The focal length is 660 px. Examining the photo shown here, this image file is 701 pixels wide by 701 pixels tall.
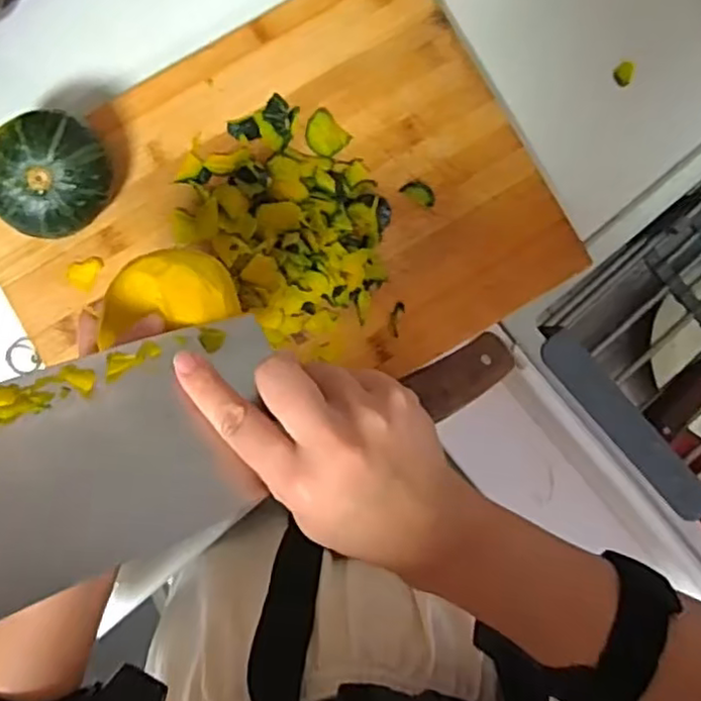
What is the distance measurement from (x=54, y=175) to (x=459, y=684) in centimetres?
40.7

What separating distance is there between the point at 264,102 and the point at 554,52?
0.27 meters

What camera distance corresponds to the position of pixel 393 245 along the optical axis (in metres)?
0.53

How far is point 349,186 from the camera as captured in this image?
1.696 feet

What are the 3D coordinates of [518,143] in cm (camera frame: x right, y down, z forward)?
(13.4, -16.6, 52.7)

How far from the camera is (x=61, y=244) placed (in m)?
0.50

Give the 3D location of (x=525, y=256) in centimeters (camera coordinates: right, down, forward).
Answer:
(14.0, -7.7, 53.7)

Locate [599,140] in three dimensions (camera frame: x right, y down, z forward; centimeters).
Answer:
(21.2, -18.0, 56.7)

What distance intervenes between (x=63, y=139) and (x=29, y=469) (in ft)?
0.89

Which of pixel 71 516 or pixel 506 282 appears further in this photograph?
pixel 506 282

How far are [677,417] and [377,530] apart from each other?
0.46 metres

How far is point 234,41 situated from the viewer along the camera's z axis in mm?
510

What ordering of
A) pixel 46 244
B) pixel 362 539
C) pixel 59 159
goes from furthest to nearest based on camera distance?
pixel 46 244 → pixel 59 159 → pixel 362 539

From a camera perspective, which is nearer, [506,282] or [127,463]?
[127,463]

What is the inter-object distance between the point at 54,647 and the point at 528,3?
0.59 metres

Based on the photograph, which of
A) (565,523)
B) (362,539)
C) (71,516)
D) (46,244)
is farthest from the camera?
(565,523)

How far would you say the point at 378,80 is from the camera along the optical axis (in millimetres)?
514

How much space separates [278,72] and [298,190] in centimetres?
9.8

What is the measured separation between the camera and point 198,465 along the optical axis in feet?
0.94

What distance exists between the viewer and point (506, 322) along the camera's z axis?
0.55 meters

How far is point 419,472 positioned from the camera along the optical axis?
11.85 inches

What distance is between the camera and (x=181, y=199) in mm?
508

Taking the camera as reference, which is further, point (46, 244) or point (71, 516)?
point (46, 244)
